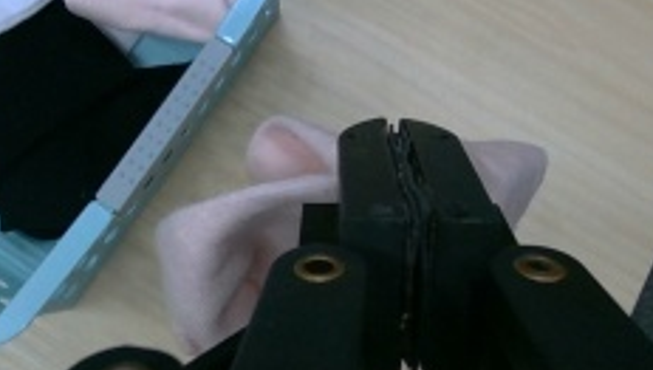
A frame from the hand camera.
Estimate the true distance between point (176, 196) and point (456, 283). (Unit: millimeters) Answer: They're about 255 millimeters apart.
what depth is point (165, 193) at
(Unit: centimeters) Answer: Depth: 31.6 centimeters.
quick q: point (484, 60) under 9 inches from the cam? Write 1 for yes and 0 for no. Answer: 0
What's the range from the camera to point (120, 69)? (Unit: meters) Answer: Roughly 0.310 meters from the viewpoint.
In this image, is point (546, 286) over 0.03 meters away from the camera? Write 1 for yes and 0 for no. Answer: 1
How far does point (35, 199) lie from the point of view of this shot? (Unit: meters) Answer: Its depth is about 0.293 meters.
